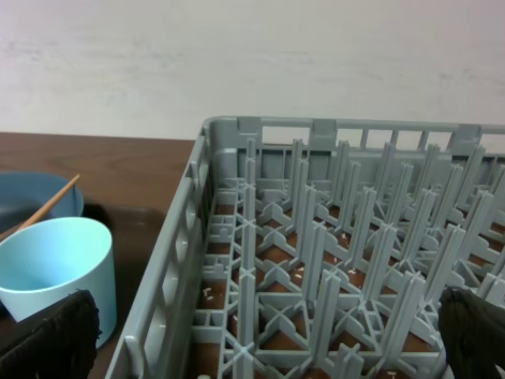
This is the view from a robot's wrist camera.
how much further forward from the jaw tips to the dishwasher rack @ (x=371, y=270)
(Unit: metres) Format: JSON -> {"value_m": 0.166}
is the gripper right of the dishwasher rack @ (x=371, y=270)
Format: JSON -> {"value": false}
